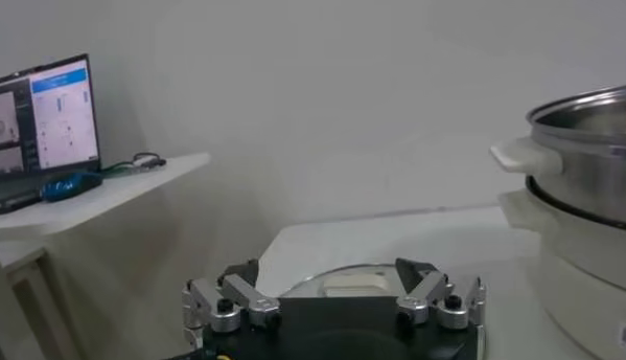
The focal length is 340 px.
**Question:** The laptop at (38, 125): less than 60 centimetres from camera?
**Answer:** no

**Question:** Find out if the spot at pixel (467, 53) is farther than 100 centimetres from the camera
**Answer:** no

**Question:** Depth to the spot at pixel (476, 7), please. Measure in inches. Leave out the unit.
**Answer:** 23.5

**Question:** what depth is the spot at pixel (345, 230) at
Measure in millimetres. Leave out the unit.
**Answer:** 699

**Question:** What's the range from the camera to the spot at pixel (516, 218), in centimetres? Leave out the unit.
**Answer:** 33.8

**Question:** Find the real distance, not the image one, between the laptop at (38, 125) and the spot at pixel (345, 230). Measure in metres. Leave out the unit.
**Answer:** 0.747

